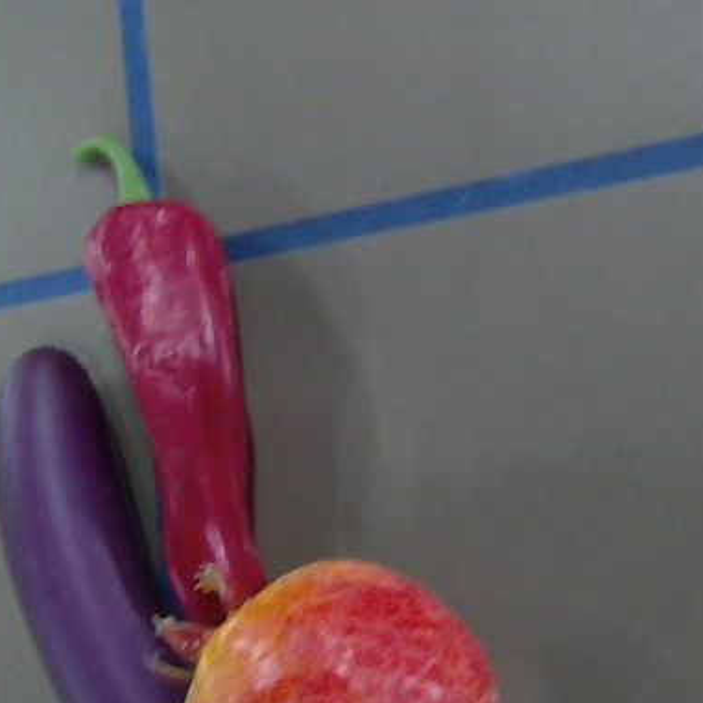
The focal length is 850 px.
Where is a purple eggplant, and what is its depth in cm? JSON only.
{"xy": [80, 567], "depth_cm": 25.4}
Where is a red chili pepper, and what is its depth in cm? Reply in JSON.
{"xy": [154, 259], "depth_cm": 25.9}
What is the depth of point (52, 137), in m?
0.31
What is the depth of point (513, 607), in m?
0.25
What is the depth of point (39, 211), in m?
0.31
